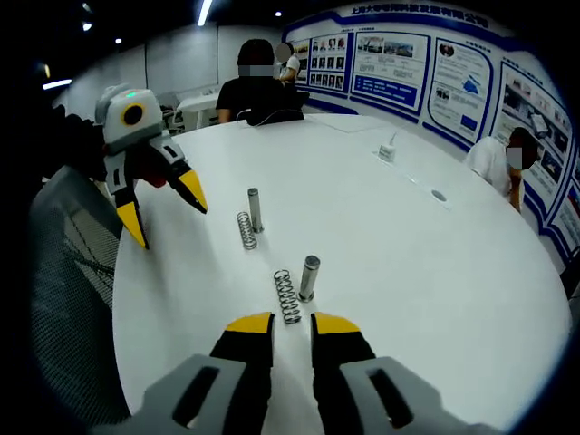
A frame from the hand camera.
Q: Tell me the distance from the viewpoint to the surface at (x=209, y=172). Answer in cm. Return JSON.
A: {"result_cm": 34.2}
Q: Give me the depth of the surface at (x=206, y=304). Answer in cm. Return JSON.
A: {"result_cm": 15.9}
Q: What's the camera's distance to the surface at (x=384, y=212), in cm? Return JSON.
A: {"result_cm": 27.3}
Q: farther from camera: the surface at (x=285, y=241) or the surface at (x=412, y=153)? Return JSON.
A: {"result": "surface at (x=412, y=153)"}
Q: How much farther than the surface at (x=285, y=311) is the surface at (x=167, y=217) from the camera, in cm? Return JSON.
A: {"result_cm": 8.4}
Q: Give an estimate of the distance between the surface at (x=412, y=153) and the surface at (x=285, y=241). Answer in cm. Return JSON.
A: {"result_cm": 56.1}
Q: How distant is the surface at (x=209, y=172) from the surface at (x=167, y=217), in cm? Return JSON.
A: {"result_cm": 13.6}
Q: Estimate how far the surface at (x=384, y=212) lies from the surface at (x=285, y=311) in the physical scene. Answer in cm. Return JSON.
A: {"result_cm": 21.0}
